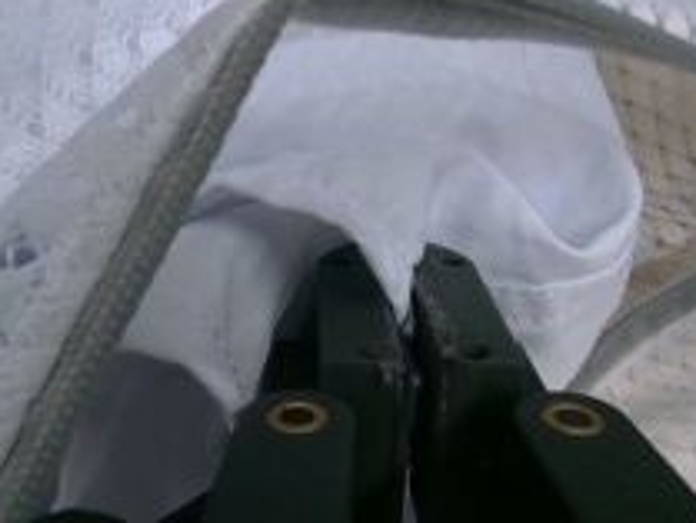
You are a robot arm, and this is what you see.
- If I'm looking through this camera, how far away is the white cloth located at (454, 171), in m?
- I'd say 0.103 m.
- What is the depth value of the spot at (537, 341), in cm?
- It's about 10.5 cm away.
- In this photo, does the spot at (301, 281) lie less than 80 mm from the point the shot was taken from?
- no
